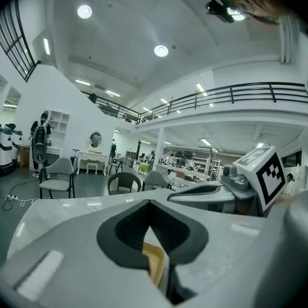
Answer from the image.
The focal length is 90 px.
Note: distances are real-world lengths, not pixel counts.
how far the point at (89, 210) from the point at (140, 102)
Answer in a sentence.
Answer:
The point at (89, 210) and the point at (140, 102) are 21.9 ft apart.
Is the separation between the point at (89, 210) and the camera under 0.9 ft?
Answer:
No
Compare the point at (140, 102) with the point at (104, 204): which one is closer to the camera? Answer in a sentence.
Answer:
The nearer to the camera, of the point at (140, 102) and the point at (104, 204), is the point at (104, 204).
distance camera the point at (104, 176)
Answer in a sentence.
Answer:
The point at (104, 176) is at a depth of 9.5 ft.
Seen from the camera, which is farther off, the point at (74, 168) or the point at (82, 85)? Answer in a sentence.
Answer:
Ranking the point at (74, 168) and the point at (82, 85) by depth, the farther comes out as the point at (82, 85).
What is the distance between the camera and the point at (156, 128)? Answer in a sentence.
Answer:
The distance between the lens and the point at (156, 128) is 13.3 ft.
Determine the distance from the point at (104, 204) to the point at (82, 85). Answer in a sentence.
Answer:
From the point at (104, 204) to the point at (82, 85) it is 27.6 ft.
